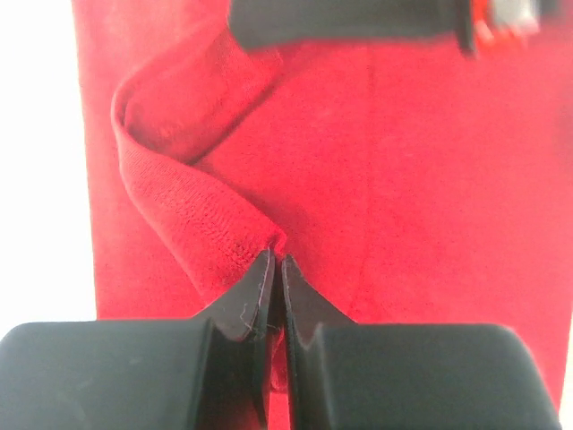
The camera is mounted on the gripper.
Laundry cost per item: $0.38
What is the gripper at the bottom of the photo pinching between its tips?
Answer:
A fold of red cloth
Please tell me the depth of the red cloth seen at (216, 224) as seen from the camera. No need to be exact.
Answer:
Roughly 0.16m.
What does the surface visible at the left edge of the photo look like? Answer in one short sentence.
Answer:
It is a plain, bright white surface.
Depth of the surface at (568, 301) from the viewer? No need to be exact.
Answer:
Roughly 0.17m.
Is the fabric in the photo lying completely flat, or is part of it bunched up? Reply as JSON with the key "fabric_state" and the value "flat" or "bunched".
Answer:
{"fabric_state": "bunched"}
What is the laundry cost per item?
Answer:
$0.38 per item
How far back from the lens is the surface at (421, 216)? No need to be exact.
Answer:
Roughly 0.17m.
